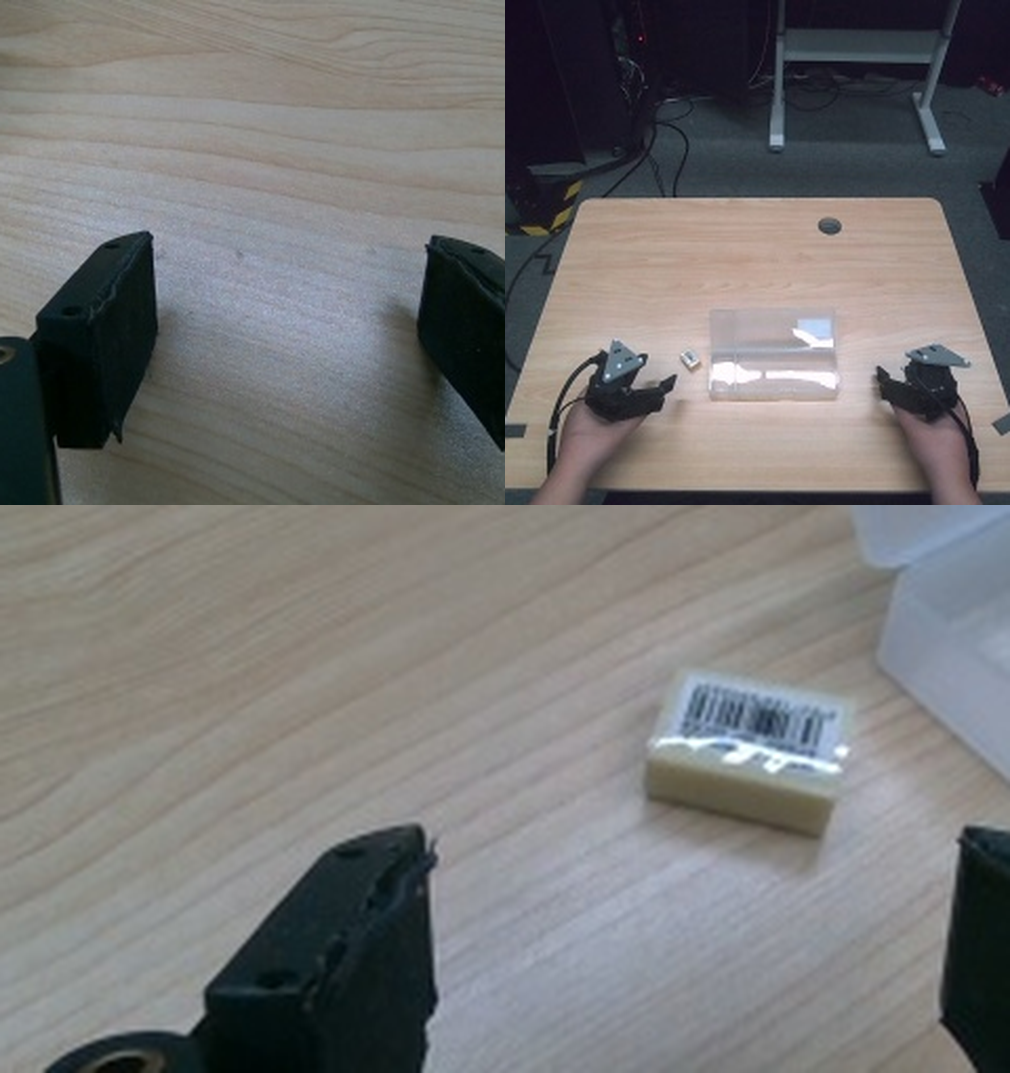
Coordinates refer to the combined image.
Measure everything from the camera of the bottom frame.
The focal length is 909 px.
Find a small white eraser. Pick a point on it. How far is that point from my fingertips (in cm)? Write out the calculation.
Where the fingertips would meet: at (678, 900), depth ~ 11.4 cm
Small white eraser: at (744, 753), depth ~ 15.0 cm
Forward = object depth - fingertip depth = 15.0 - 11.4 = 3.6 cm
Right of the fingertips ~ 1.4 cm
Down from the fingertips ~ -2.2 cm
Total distance = sqrt(forward**2 + right**2 + down**2) = sqrt(3.6**2 + 1.4**2 + (-2.2)**2) = 4.4 cm
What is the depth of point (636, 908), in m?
0.148
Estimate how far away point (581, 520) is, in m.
0.201
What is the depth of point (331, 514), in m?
0.203
